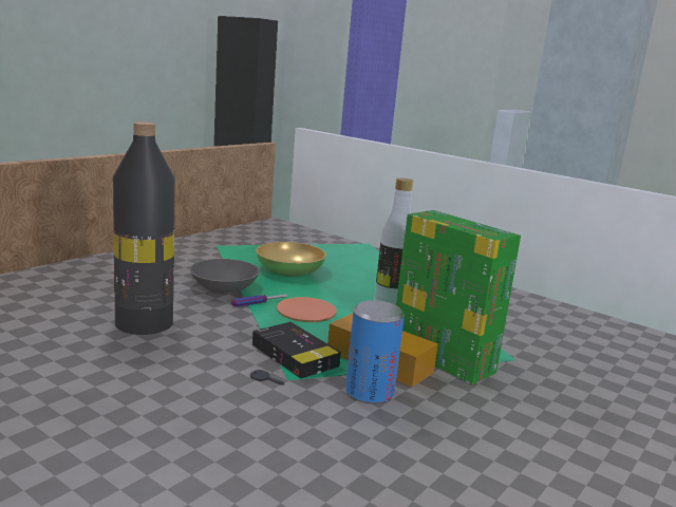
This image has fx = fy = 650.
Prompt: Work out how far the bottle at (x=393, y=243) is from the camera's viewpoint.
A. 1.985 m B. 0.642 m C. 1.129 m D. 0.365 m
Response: C

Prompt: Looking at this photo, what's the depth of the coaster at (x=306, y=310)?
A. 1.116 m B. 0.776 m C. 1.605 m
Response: A

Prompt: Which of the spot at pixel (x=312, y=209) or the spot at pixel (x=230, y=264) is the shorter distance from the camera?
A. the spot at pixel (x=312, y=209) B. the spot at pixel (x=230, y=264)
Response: B

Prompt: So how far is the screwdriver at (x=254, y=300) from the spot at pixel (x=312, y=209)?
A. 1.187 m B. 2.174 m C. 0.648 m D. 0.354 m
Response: C

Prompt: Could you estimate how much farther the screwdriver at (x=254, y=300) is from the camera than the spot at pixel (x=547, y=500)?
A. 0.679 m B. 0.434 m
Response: B

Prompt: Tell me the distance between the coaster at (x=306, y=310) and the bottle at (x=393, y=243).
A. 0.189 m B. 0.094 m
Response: A

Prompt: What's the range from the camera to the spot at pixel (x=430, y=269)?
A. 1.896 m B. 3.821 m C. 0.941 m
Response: C

